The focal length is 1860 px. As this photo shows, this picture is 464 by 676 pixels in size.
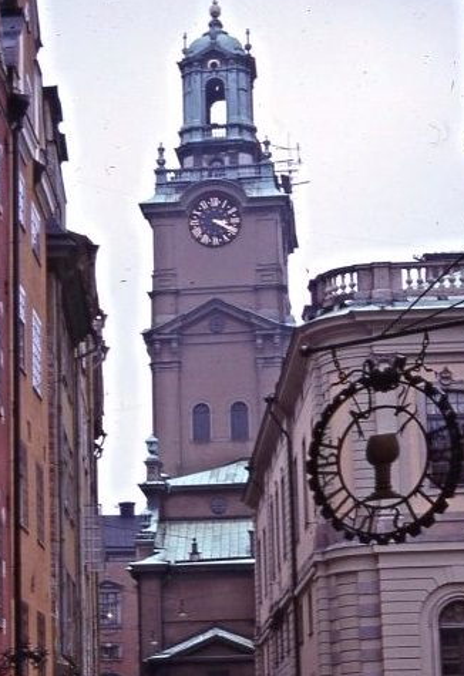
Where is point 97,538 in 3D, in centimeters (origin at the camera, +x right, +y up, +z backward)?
(-411, -612, -5646)

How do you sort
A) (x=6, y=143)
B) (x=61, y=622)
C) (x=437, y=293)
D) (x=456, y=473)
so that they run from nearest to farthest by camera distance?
(x=456, y=473)
(x=6, y=143)
(x=61, y=622)
(x=437, y=293)

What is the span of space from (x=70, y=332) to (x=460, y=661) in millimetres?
14082

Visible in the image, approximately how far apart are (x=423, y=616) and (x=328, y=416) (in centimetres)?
3810

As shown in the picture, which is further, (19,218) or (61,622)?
(61,622)

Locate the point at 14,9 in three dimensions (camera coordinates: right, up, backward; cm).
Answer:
(-425, 642, -3665)

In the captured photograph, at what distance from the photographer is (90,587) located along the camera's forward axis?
57822mm

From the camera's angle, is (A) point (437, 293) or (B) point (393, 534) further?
(A) point (437, 293)

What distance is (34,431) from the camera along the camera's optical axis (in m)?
36.6

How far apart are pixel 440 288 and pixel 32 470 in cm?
1958

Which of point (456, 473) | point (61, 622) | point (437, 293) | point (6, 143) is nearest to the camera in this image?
point (456, 473)

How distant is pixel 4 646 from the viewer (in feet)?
101

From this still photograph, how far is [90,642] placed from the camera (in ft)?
193

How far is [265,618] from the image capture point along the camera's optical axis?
7922 centimetres

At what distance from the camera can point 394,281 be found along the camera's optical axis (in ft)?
175

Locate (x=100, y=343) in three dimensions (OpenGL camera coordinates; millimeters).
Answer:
(-4150, -178, -58576)

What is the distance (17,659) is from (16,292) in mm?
7377

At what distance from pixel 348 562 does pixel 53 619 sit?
14560mm

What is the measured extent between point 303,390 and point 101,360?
10.4m

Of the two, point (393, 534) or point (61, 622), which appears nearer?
point (393, 534)

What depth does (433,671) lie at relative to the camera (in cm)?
5076

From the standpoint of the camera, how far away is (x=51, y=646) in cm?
3965

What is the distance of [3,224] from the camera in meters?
32.7
